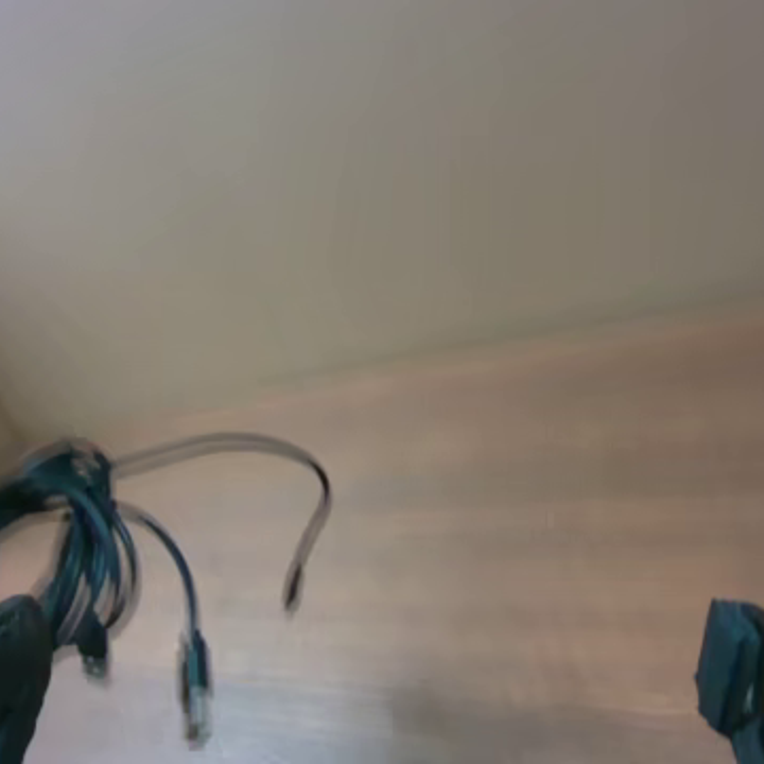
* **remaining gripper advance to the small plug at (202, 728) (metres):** 0.19
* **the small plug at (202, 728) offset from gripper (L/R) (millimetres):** left: 103
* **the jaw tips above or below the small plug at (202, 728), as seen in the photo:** above
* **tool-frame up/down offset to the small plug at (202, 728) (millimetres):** down: 262
